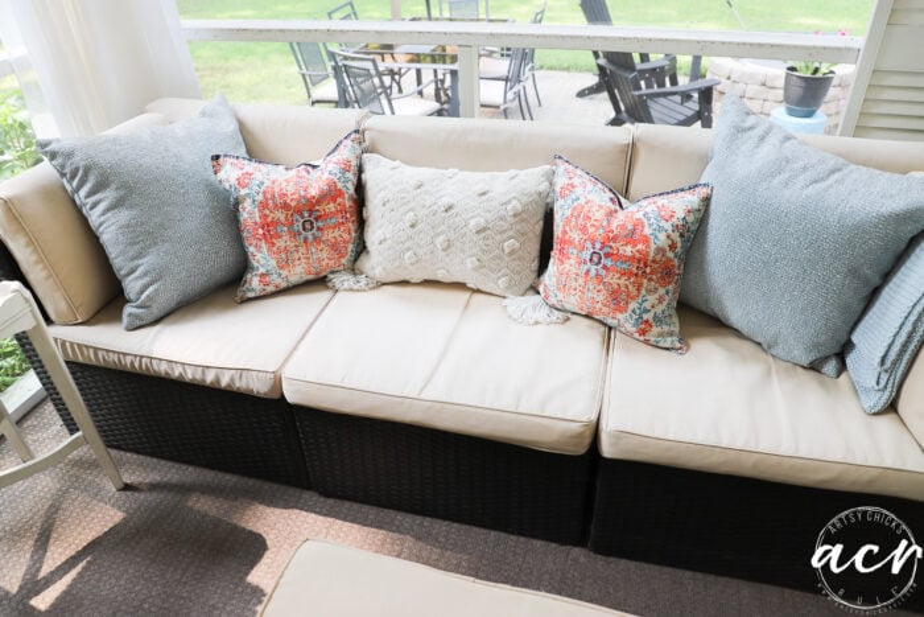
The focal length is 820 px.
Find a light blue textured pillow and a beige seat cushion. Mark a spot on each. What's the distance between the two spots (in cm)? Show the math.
Light blue textured pillow: pixel (157, 206), depth ~ 183.2 cm
Beige seat cushion: pixel (452, 367), depth ~ 171.5 cm
Offset in the image plane ~ 74.4 cm
Depth offset = 183.2 - 171.5 = 11.7 cm
Distance = sqrt(offset in the image plane**2 + depth offset**2) = sqrt(74.4**2 + 11.7**2) = 75.3 cm
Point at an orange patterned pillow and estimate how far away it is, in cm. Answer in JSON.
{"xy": [621, 254], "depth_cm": 169.9}
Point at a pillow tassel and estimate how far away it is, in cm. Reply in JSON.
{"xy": [532, 311], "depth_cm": 184.8}
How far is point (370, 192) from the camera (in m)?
1.954
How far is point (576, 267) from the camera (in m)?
1.760
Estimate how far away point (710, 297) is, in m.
1.760
